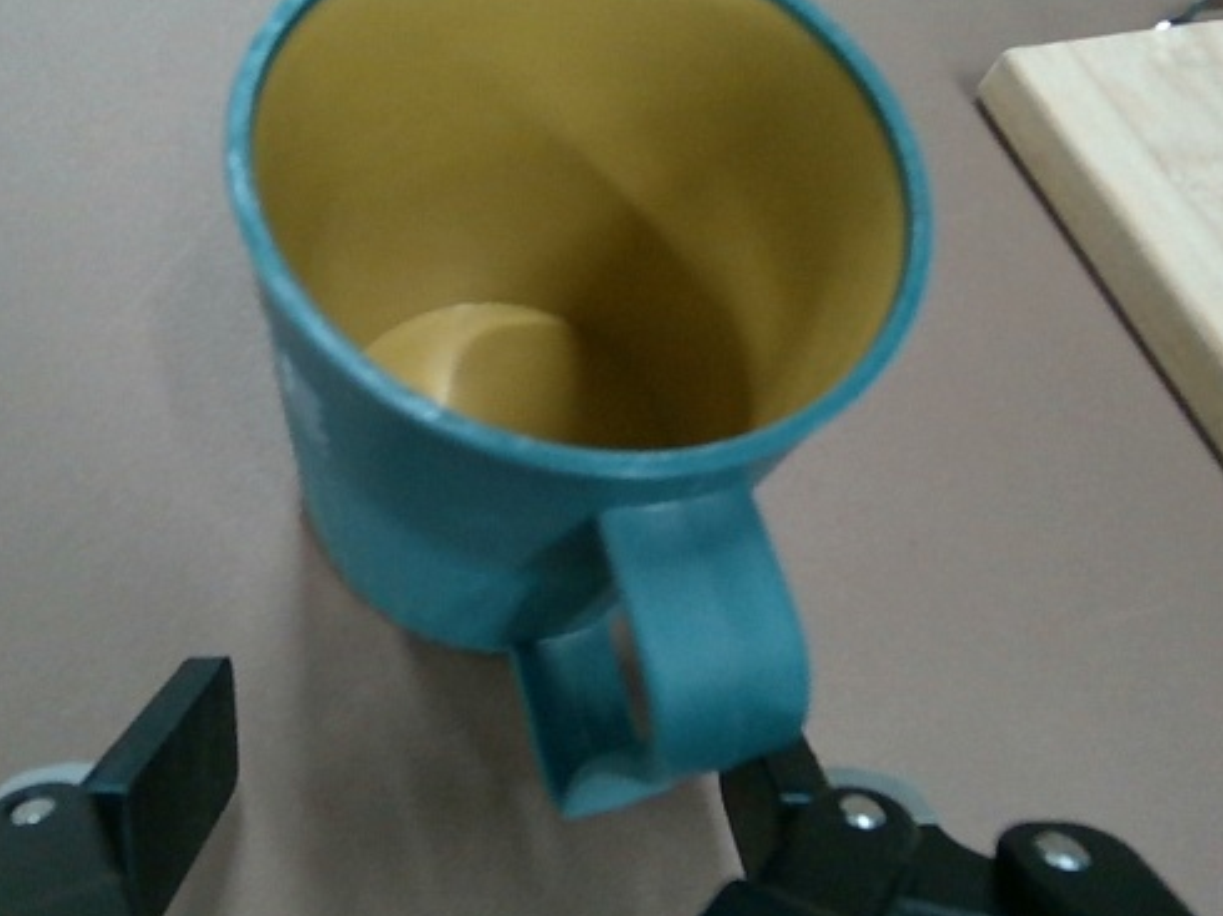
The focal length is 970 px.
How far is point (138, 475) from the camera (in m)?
0.184
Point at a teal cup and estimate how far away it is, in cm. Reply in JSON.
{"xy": [582, 200], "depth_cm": 17.6}
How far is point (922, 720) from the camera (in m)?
0.183
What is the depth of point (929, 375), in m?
0.223
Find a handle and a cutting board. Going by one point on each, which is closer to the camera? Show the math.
Handle: pixel (705, 595), depth ≈ 9.7 cm
Cutting board: pixel (1174, 146), depth ≈ 25.0 cm
Compare the depths: 9.7 < 25.0
Answer: handle
